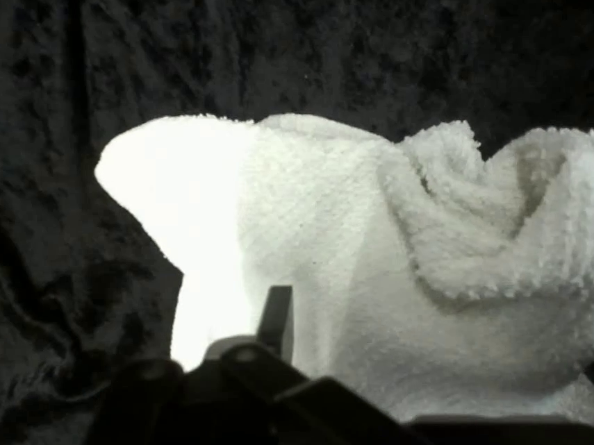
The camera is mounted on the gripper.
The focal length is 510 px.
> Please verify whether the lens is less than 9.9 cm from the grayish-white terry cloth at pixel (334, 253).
no
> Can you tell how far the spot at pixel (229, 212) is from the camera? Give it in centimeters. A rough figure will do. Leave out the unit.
17
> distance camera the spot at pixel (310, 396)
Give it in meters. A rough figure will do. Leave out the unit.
0.09
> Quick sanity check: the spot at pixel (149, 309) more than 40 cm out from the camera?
no
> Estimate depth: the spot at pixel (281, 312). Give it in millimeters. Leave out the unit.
137
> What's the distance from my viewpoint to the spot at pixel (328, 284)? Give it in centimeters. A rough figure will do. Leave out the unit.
16
